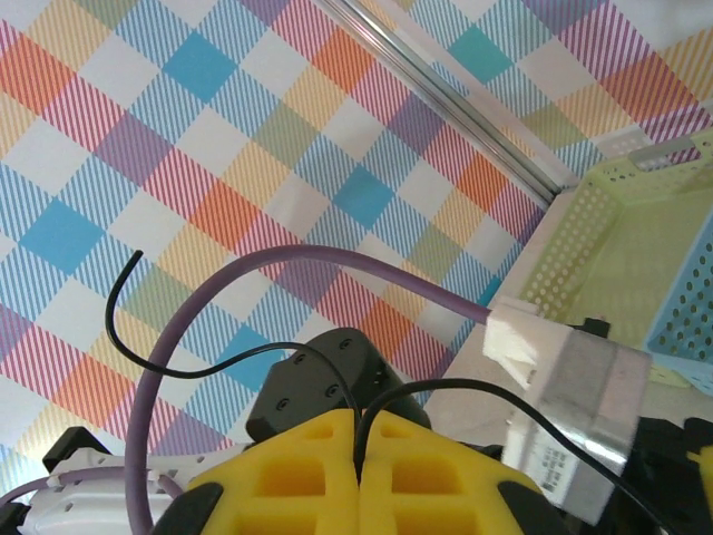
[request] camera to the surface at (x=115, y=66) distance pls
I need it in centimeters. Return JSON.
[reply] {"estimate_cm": 68.2}
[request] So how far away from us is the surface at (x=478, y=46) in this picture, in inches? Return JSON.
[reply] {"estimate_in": 26.8}
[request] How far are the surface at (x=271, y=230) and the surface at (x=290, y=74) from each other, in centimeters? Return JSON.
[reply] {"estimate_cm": 27.2}
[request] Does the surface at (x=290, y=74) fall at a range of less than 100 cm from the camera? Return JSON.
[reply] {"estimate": true}
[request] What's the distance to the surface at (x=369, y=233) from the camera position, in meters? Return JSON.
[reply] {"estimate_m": 0.800}
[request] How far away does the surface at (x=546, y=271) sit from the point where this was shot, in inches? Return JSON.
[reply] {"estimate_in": 23.8}
